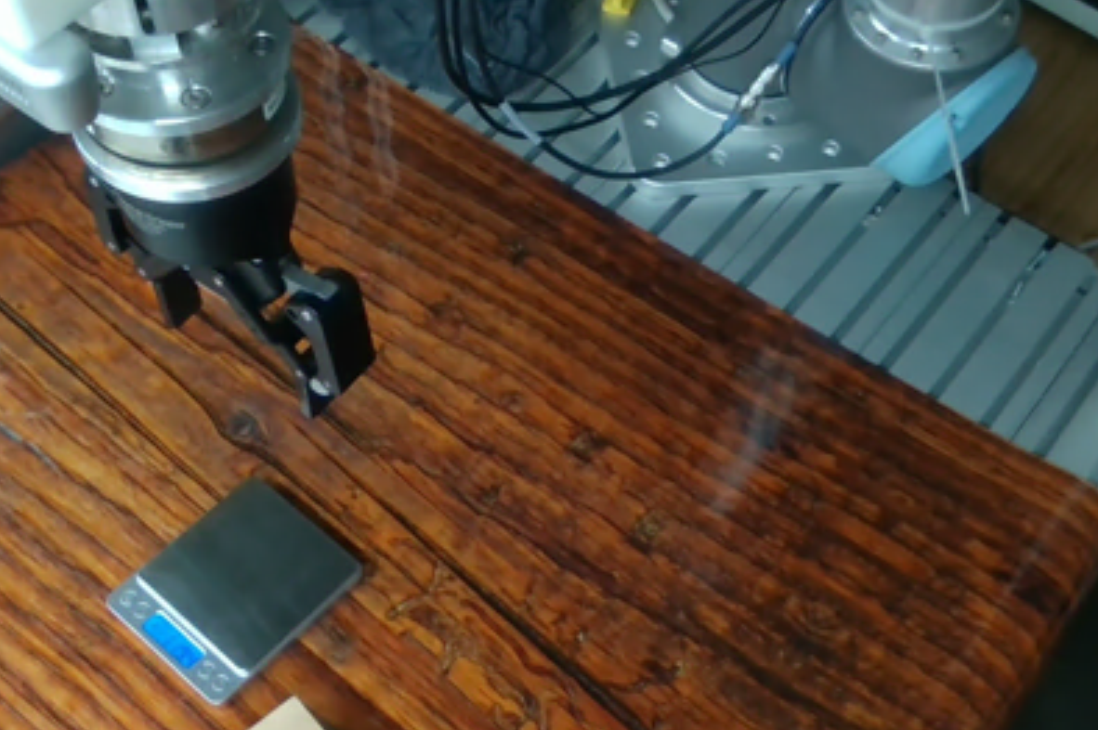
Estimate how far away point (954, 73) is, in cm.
83.0
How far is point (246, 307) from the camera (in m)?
0.564
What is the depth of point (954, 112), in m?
0.846
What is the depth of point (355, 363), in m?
0.581
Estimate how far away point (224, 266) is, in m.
0.558
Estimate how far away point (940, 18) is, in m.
0.800
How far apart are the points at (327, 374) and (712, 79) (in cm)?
55.4
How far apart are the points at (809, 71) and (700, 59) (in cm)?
11.1
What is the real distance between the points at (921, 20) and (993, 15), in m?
0.044
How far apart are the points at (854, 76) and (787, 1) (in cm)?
8.0
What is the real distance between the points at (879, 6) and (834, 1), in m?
0.070
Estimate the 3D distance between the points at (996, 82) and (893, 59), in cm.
7.0
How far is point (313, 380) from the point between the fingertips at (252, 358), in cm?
6.1
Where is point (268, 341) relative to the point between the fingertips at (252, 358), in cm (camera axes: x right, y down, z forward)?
2.1, -0.1, -7.2
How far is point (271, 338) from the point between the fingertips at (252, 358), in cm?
7.8
